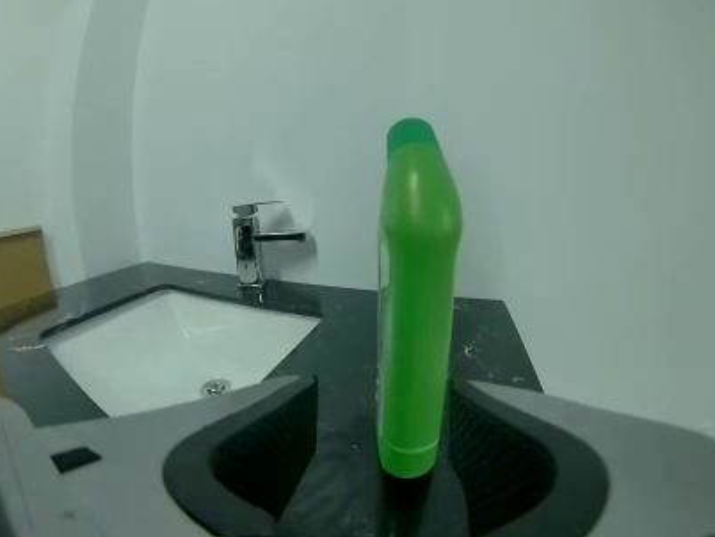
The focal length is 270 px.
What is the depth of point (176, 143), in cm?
55.6
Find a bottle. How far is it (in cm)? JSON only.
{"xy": [415, 297], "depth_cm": 11.8}
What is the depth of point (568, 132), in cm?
38.4
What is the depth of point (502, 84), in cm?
39.3
